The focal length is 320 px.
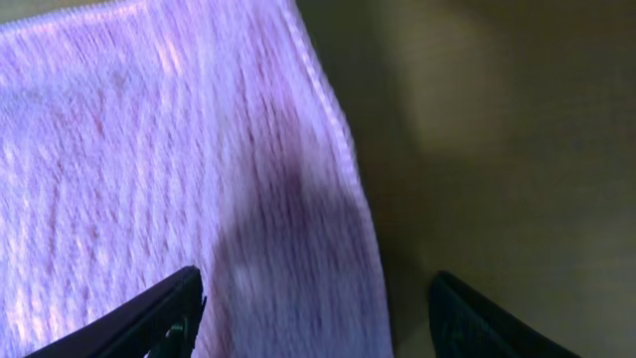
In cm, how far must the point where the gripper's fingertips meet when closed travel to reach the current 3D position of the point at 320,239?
1.7

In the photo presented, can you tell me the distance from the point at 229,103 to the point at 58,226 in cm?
8.9

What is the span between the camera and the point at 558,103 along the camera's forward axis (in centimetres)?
9.2

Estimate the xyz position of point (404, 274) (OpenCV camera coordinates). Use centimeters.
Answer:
(2.7, 3.0, 9.8)

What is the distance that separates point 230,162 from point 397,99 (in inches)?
2.32

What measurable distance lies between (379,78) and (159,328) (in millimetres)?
93

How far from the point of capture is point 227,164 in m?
0.11

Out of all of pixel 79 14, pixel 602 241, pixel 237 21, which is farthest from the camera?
pixel 79 14

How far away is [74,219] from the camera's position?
0.418 feet

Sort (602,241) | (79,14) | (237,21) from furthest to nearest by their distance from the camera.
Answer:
1. (79,14)
2. (237,21)
3. (602,241)

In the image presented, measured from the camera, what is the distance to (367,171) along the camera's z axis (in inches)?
4.09

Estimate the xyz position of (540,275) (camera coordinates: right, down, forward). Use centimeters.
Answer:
(6.3, 2.8, 9.0)

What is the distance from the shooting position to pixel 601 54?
9.1 centimetres

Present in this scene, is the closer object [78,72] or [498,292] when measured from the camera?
[498,292]

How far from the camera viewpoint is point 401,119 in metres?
0.10

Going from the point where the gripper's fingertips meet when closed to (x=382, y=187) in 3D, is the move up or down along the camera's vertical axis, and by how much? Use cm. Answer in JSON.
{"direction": "up", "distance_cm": 3.2}

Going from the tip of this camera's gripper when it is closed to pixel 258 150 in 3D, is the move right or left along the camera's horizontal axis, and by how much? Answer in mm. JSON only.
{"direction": "left", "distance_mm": 18}

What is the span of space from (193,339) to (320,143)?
0.221 feet

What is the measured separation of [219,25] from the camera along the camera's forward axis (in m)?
0.12

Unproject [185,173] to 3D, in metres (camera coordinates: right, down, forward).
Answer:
(-0.046, -0.001, 0.114)

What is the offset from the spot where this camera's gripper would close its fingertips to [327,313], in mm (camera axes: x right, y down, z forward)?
(4, 6, 3)

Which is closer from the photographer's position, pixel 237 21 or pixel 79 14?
pixel 237 21

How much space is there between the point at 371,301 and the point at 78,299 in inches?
4.45

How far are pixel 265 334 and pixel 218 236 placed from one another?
0.04 meters

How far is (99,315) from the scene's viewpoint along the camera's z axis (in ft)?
0.40

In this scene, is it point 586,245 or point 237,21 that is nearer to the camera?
point 586,245

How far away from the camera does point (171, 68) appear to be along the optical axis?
119mm
